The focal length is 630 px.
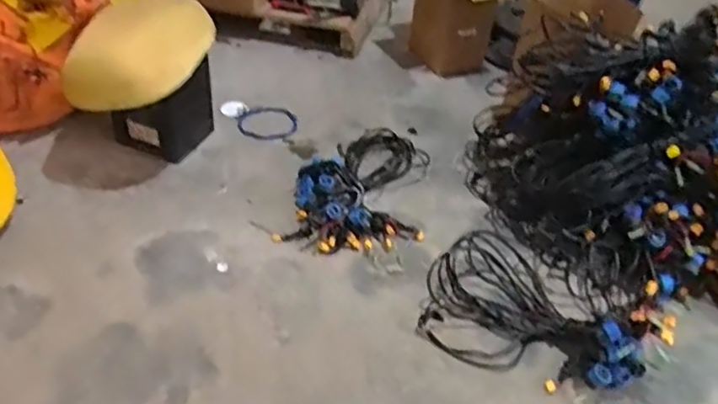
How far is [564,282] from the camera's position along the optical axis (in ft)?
4.095

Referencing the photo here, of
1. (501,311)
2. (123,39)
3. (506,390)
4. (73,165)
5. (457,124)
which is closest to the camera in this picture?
(506,390)

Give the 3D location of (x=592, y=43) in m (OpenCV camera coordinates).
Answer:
(0.494, -0.335, 1.340)

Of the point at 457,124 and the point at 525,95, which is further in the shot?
the point at 457,124

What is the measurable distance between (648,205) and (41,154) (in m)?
1.319

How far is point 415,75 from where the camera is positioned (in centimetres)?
184.1

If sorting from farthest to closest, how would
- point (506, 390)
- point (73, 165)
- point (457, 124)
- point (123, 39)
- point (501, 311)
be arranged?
point (457, 124) → point (73, 165) → point (123, 39) → point (501, 311) → point (506, 390)

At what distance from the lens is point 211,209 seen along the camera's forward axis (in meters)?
1.354

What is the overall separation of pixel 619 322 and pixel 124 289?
87.3cm

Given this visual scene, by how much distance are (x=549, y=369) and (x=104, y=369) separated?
74.5cm

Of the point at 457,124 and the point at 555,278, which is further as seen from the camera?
the point at 457,124

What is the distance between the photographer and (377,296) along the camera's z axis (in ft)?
3.944

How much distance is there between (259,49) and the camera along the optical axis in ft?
6.363

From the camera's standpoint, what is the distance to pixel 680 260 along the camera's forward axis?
1192 millimetres

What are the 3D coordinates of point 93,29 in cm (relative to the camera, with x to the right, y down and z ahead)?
(-57.6, -37.6, 137.8)

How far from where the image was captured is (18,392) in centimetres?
99.2

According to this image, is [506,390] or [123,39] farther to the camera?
[123,39]

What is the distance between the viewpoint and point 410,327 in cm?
116.0

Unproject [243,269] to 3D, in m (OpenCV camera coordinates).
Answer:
(-0.225, 0.131, 1.230)

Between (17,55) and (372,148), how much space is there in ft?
2.612

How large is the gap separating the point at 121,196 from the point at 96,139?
24.3 centimetres

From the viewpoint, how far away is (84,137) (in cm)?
151.6

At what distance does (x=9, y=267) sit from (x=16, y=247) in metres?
0.071
